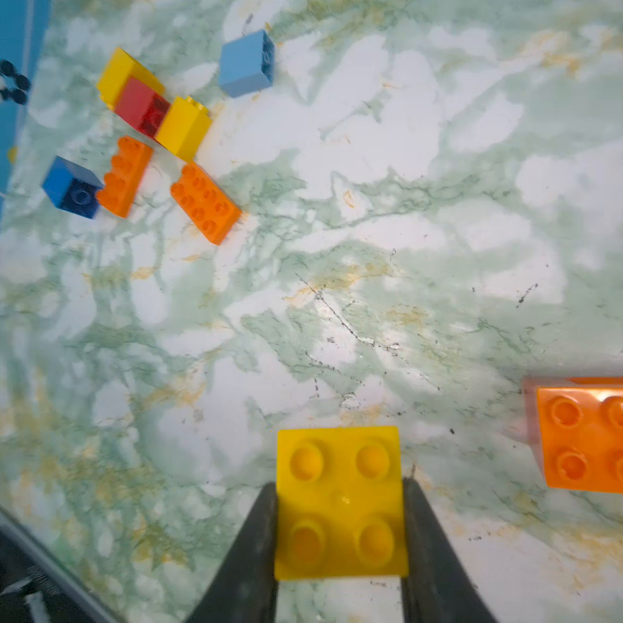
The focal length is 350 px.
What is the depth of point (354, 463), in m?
0.090
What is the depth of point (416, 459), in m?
0.195
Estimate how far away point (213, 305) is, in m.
0.268
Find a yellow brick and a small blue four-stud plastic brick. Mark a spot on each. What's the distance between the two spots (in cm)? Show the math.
Yellow brick: pixel (341, 526), depth ≈ 8.6 cm
Small blue four-stud plastic brick: pixel (248, 55), depth ≈ 26.2 cm
Gap in the image plane ≈ 23.5 cm
Depth gap = 26.2 − 8.6 = 17.6 cm
Distance = √(gap in the image plane² + depth gap²) = √(23.5² + 17.6²) = 29.4 cm
